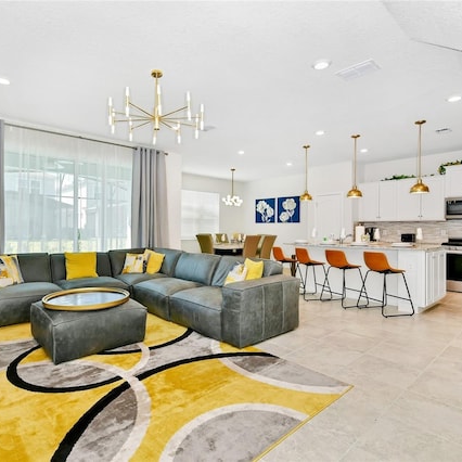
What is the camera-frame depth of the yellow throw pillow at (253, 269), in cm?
370.3
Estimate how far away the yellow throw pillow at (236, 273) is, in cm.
384.0
